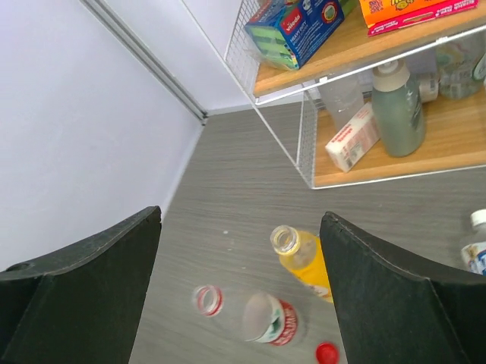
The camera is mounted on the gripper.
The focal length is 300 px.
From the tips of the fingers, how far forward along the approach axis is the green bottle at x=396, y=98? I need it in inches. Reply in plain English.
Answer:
The axial distance from the jaws to the green bottle at x=396, y=98 is 10.6 inches.
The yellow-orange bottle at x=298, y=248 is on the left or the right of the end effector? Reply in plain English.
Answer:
Measured against the claw, the yellow-orange bottle at x=298, y=248 lies right.
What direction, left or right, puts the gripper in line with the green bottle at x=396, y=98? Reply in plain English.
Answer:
Relative to my fingers, the green bottle at x=396, y=98 is on my right.
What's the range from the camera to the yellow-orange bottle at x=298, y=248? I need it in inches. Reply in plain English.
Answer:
From the lens, the yellow-orange bottle at x=298, y=248 is about 12.3 inches away.
